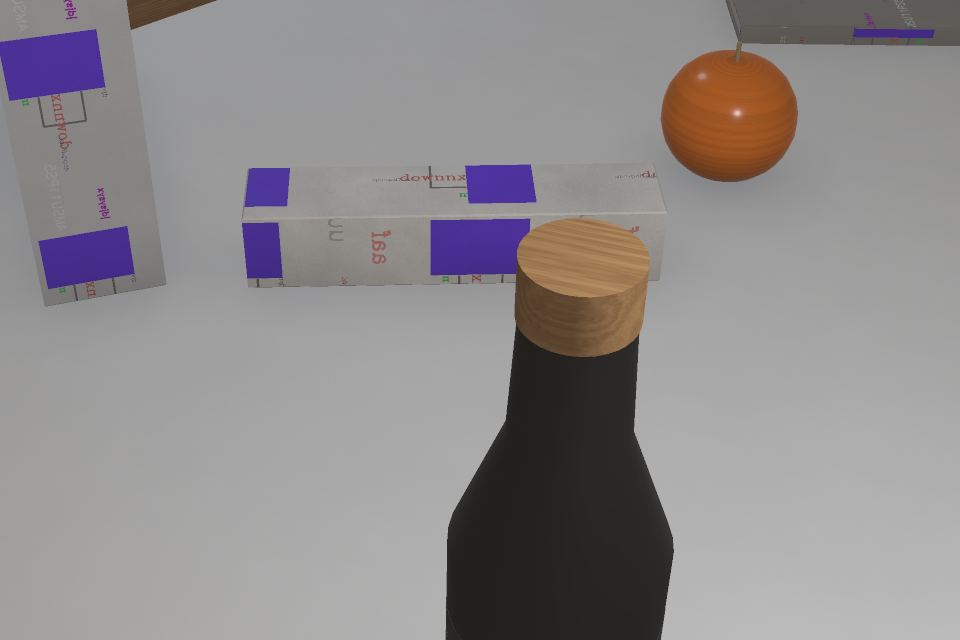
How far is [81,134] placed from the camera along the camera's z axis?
63.3 cm

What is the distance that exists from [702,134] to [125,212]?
28.5 centimetres

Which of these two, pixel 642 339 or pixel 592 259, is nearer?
pixel 592 259

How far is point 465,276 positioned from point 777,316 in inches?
5.81

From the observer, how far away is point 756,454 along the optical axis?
2.018 ft

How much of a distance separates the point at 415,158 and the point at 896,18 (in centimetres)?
32.5

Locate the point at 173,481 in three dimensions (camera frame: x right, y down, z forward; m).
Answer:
(-0.124, 0.065, 0.596)

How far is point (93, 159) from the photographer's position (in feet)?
2.11

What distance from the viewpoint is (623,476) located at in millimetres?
359

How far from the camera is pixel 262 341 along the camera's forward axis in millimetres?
665

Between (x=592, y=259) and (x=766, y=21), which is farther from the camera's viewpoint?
(x=766, y=21)

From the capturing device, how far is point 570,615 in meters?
0.36

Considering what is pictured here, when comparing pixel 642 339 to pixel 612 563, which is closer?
pixel 612 563

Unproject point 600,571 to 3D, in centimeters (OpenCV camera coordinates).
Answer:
(3.0, 6.2, 36.3)

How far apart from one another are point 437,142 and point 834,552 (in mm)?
335

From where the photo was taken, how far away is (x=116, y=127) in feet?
2.09

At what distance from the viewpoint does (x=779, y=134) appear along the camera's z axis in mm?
741
